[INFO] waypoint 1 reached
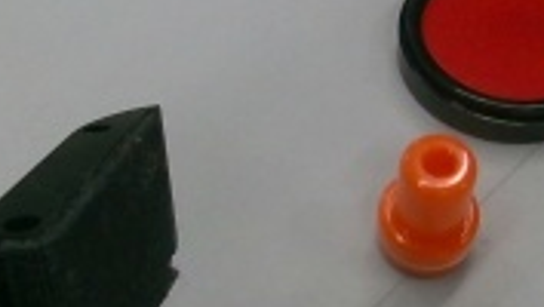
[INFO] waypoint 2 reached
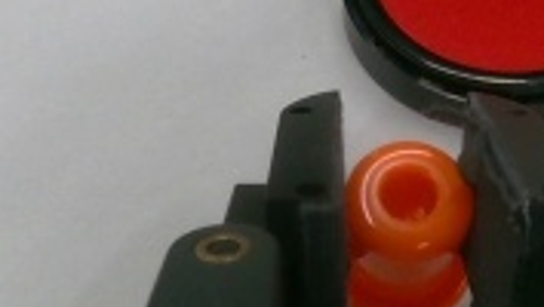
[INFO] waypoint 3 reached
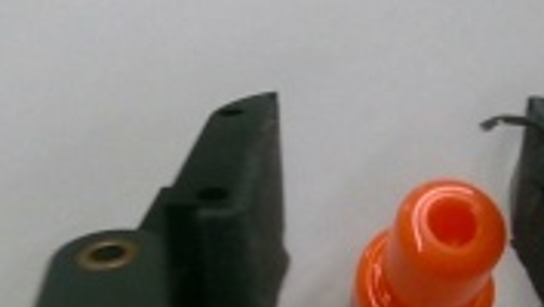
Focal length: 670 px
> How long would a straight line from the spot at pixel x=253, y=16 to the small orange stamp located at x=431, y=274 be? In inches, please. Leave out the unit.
4.1
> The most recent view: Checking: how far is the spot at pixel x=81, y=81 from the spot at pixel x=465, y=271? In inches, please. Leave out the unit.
4.3
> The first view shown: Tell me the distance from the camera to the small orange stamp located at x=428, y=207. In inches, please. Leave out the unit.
5.9
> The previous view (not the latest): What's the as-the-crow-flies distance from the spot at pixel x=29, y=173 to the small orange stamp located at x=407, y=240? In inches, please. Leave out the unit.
3.3
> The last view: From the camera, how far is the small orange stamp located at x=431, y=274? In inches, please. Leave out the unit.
3.8
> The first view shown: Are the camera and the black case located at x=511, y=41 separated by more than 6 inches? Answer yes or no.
yes
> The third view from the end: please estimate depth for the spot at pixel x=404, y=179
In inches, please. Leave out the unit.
6.0
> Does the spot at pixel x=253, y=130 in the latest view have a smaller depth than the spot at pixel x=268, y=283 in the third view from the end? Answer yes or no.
yes
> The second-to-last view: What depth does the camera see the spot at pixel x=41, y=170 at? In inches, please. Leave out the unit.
5.7
